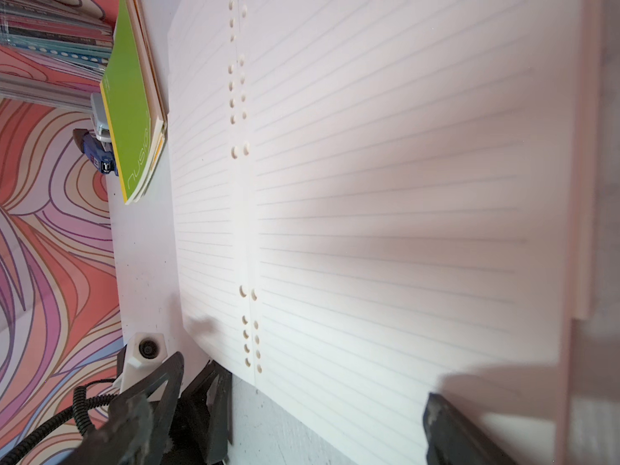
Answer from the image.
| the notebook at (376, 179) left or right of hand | right |
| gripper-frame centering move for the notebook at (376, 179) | 3.3 centimeters to the right; 6.2 centimeters up |
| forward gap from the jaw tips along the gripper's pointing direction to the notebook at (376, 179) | 5.1 centimeters |
